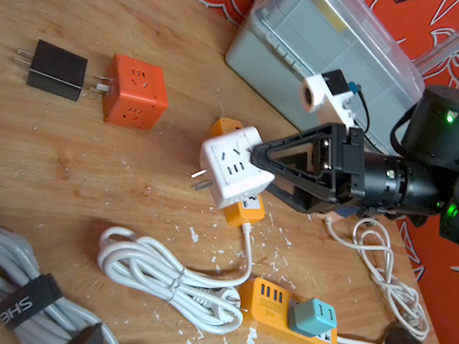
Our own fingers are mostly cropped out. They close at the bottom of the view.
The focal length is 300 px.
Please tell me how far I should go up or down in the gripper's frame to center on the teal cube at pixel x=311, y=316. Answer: Down by 214 mm
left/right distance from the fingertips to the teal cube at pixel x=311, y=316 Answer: Right by 85 mm
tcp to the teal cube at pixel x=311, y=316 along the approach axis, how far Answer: 179 mm
